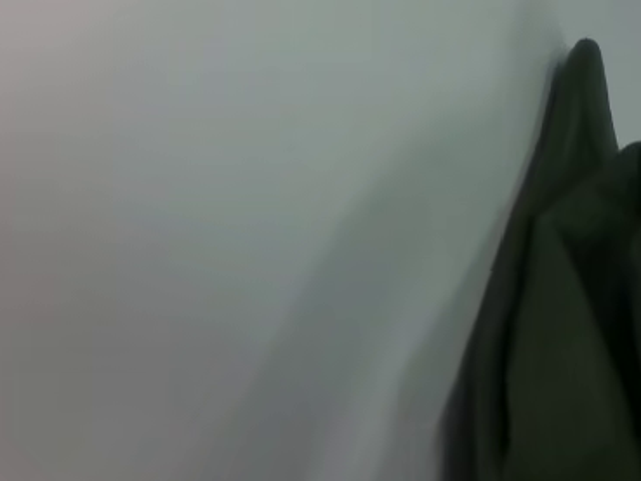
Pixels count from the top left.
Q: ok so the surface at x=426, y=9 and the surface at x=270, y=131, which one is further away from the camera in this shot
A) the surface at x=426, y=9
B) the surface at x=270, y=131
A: A)
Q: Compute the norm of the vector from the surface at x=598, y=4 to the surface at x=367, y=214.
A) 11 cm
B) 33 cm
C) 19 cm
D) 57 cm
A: C)
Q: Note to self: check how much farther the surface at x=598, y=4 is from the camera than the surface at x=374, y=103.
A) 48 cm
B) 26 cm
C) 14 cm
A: C)
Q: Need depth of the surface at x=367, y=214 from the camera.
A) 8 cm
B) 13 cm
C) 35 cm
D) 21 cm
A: D)
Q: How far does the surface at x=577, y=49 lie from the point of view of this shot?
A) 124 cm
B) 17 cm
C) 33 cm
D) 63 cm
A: C)
